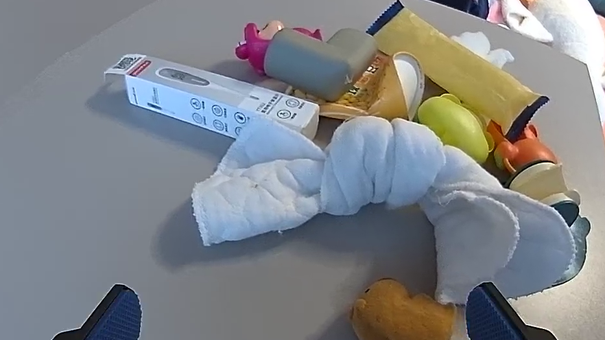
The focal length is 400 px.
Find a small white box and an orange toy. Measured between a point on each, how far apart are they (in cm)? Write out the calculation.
Small white box: at (198, 96), depth ≈ 24.8 cm
Orange toy: at (511, 155), depth ≈ 23.0 cm
Offset across the image ≈ 20.3 cm
Depth offset = 24.8 - 23.0 = 1.8 cm
Total distance = √(offset across the image² + depth offset²) = √(20.3² + 1.8²) = 20.4 cm
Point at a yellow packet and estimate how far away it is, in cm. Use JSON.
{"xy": [486, 88], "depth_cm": 25.6}
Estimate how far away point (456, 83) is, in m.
0.27
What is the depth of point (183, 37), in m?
0.35
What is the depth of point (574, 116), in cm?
31.5
